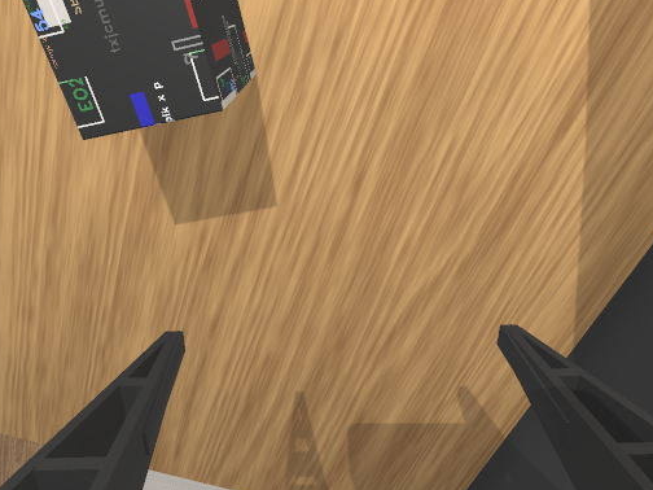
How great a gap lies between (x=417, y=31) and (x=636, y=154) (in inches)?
6.24

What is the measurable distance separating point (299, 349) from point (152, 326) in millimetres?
116

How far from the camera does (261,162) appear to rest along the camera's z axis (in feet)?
0.981

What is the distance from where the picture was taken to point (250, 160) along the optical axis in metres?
0.298

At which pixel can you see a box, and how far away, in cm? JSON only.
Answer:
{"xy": [130, 12], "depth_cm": 16.9}

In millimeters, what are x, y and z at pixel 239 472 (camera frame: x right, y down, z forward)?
(-82, 211, 445)

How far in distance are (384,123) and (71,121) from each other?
195 millimetres

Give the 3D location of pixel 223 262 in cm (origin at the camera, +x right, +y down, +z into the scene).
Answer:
(-7.4, 1.2, 33.5)

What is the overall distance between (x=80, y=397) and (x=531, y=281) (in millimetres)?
375

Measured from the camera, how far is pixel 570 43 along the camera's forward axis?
26.4 cm

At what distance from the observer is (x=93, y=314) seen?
359 mm

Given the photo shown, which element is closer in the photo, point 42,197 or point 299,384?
point 42,197

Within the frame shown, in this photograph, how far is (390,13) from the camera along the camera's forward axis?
0.257 metres

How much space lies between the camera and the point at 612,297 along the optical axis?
1.138 ft

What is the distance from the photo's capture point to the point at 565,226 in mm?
320

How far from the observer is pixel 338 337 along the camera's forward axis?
36.7cm
